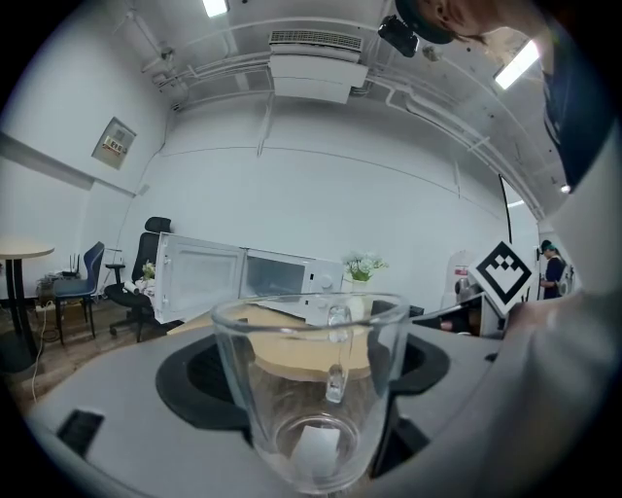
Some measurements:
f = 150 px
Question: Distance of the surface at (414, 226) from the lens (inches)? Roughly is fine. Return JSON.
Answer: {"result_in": 55}

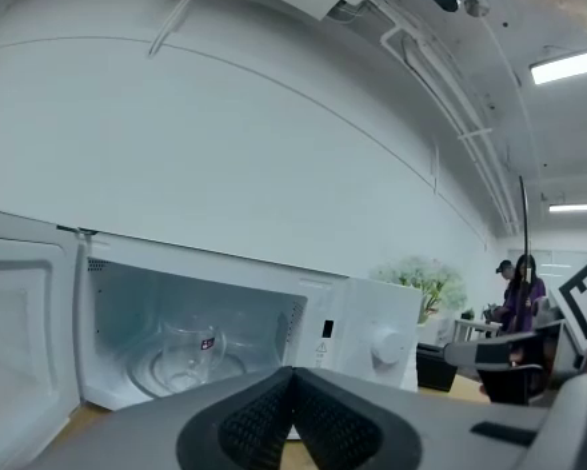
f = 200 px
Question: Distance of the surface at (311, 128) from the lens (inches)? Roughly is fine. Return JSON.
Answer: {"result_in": 50}

